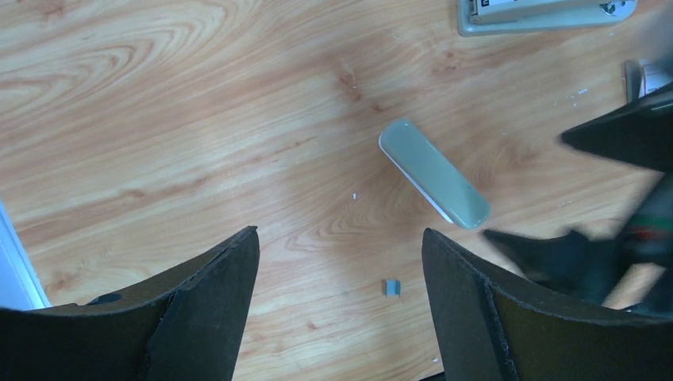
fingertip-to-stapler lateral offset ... right by 7 centimetres
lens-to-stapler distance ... 26 centimetres
